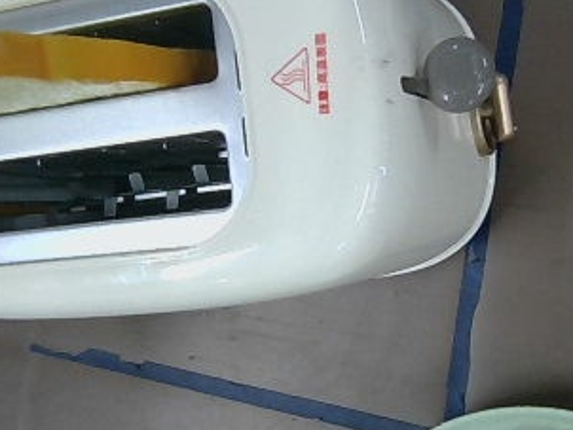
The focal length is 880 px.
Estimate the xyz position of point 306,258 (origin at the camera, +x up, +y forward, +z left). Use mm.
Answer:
(-14, 282, -6)

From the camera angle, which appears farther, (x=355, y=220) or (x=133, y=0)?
(x=133, y=0)

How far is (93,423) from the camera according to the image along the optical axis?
1.664ft

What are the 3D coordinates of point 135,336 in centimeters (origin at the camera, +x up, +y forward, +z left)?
(-6.7, 49.5, 8.3)

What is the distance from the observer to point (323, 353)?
0.451 m

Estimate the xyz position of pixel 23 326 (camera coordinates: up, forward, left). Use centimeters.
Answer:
(-6.5, 52.6, 15.1)

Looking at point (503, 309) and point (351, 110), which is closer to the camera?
point (351, 110)

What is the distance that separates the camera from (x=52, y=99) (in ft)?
0.999

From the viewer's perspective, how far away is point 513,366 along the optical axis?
1.349ft

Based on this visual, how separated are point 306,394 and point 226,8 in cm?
23.3

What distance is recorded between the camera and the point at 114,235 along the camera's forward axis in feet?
1.021

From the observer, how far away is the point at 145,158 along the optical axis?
31.8cm

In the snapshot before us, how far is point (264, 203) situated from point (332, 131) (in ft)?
0.107

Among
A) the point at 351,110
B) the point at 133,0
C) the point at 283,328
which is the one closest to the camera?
the point at 351,110

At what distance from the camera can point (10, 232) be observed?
330mm

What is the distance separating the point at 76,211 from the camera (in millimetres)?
335

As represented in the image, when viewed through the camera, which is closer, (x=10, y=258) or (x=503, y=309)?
(x=10, y=258)

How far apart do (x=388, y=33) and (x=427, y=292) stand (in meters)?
0.181

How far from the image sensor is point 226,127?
0.293 metres

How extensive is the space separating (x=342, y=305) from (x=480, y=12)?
15.9 centimetres

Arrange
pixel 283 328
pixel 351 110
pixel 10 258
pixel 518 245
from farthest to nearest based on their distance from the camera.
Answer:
1. pixel 283 328
2. pixel 518 245
3. pixel 10 258
4. pixel 351 110

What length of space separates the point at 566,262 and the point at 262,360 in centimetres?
16.5
